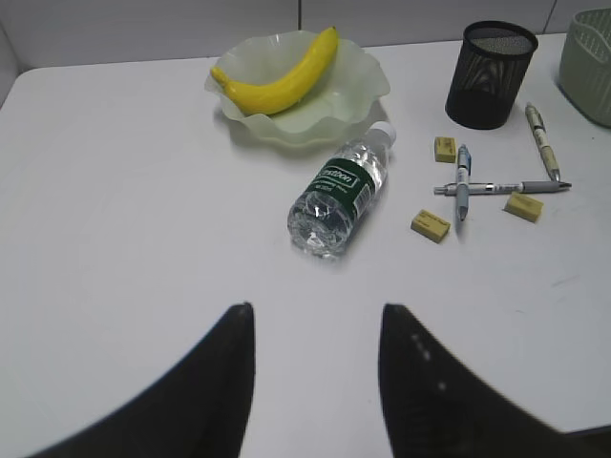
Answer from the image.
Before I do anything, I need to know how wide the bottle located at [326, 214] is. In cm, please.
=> 5.7 centimetres
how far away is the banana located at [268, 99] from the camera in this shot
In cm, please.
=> 57.2 centimetres
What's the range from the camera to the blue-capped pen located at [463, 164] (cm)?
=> 51.1 centimetres
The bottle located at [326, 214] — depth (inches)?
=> 16.3 inches
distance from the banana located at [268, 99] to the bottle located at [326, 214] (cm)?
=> 21.9 centimetres
